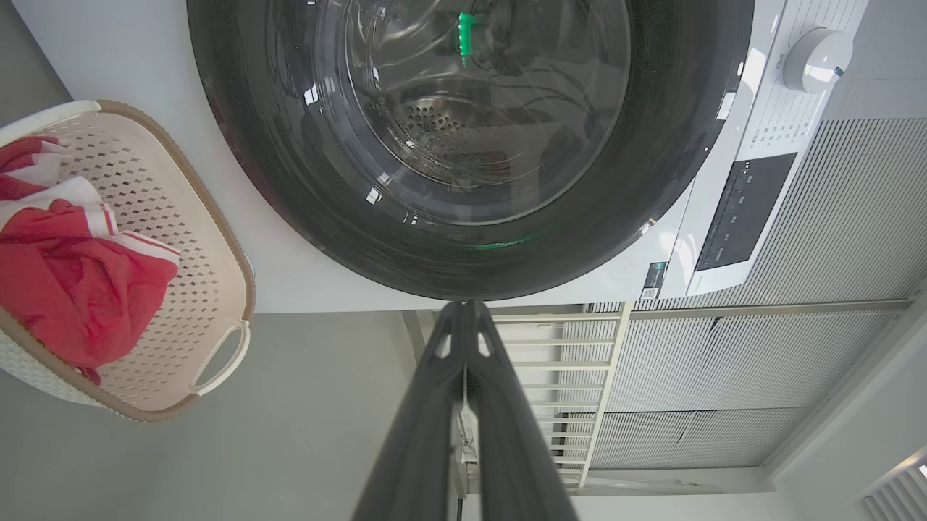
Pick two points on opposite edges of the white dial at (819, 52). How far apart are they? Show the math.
True size ≈ 5.9 cm
Edge pixels: (809, 93), (826, 28)
Size in pixels = √((826 - 809)² + (93 - 28)²) = 67 px
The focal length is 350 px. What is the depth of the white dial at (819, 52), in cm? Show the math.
Depth = focal length · true size / size in pixels = 350 · 5.9 / 67 = 30.8 cm
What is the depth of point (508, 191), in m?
0.44
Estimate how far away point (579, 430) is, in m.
2.31
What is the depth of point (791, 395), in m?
2.07
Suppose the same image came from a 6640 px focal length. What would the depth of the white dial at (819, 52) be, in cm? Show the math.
Depth = focal length · true size / size in pixels = 6640 · 5.9 / 67 = 584.7 cm
